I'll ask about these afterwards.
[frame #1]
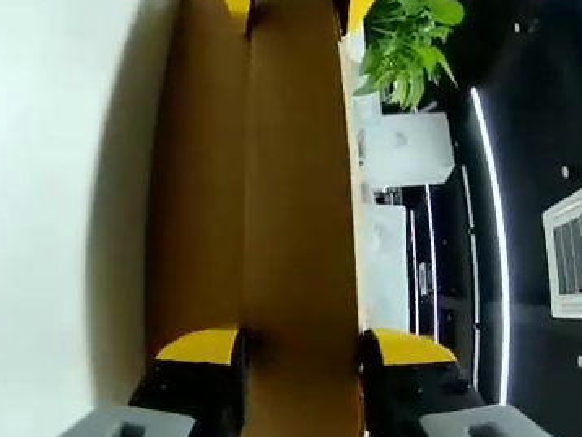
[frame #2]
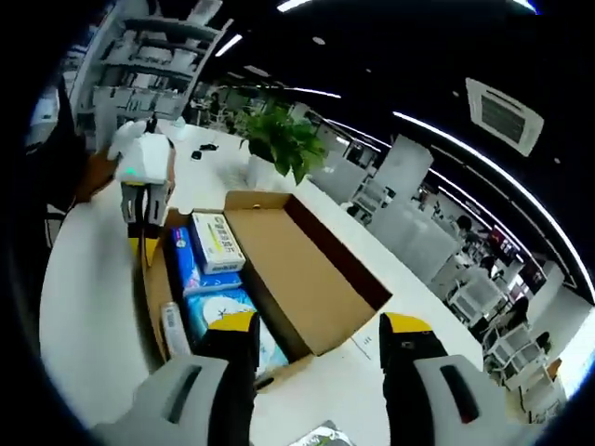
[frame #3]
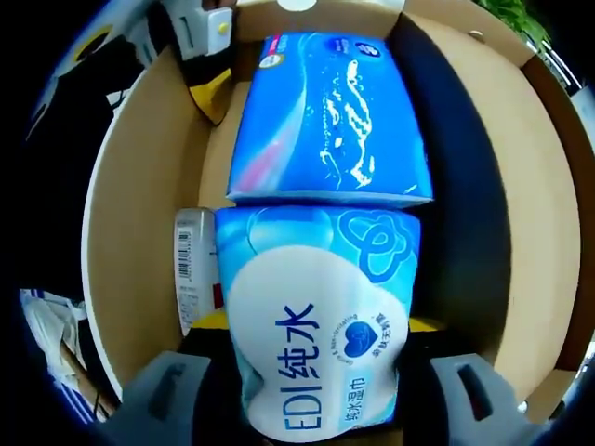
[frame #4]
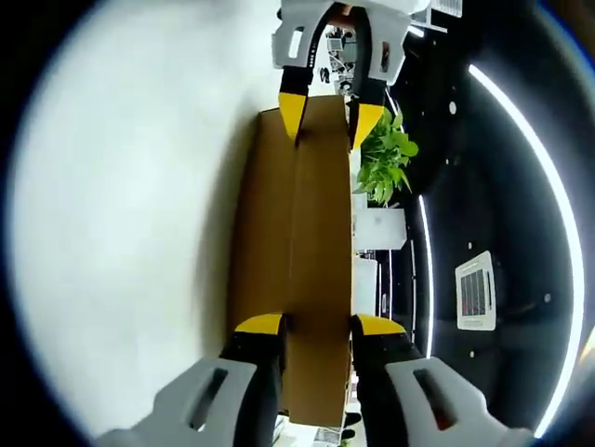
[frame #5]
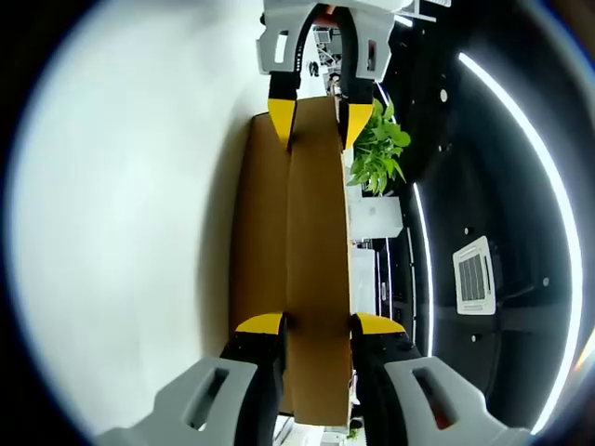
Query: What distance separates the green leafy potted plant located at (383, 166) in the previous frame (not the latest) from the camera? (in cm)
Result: Maybe 62.9 centimeters.
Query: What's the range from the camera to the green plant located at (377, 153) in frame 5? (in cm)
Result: Maybe 61.8 centimeters.
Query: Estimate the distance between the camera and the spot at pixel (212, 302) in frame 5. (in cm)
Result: 12.4 centimeters.
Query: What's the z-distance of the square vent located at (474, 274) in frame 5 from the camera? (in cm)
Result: Somewhere near 182.8 centimeters.
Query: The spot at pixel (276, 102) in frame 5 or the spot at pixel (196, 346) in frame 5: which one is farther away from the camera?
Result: Probably the spot at pixel (276, 102) in frame 5.
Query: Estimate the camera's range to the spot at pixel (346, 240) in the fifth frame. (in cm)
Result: I'd say 11.7 centimeters.
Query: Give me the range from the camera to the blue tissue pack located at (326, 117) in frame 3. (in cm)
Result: It's roughly 7.7 centimeters from the lens.
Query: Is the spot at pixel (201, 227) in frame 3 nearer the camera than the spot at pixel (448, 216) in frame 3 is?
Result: no
